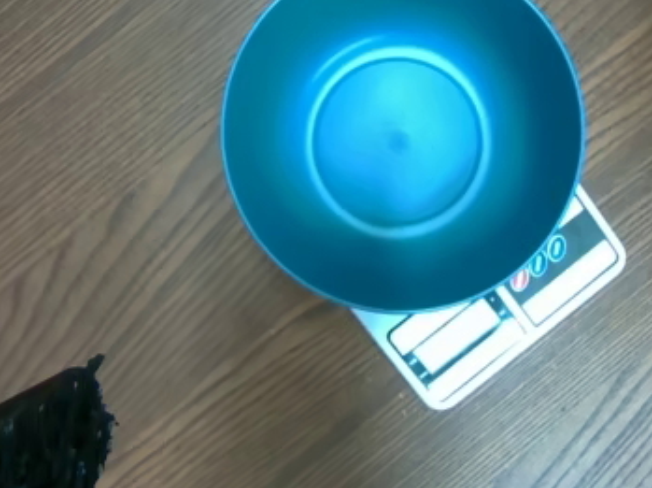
Measured from the fingertips, the white scale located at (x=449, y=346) is 27 centimetres away.
Measured at the fingertips, my distance to the light blue bowl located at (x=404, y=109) is 26 centimetres.
